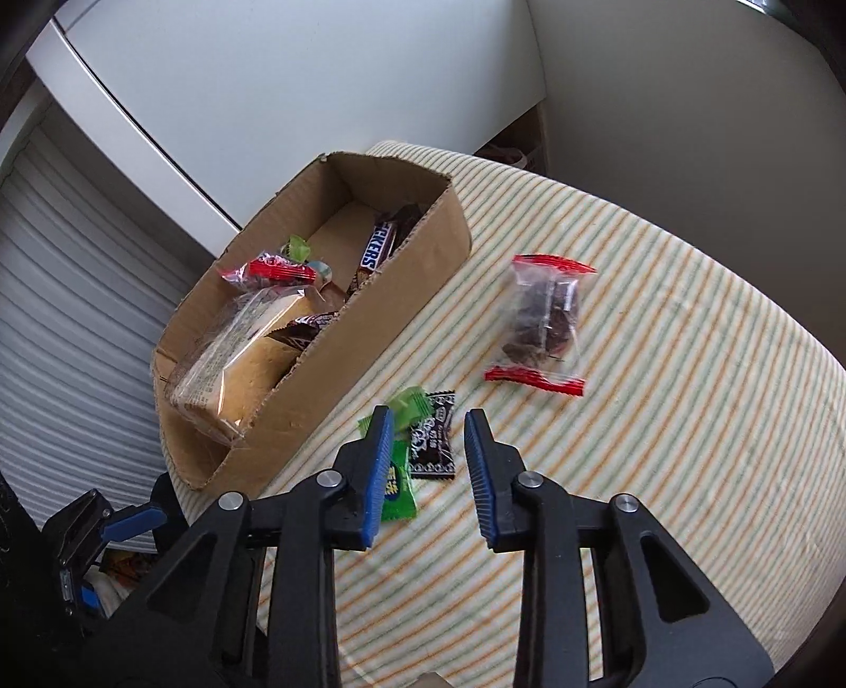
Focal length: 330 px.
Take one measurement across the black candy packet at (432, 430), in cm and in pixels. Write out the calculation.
Actual size ~ 4.8 cm
Edges: (432, 392), (432, 479)
Apparent size = 479 - 392 = 87 px
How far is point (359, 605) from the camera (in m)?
0.135
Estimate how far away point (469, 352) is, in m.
0.185
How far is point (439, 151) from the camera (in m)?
0.285
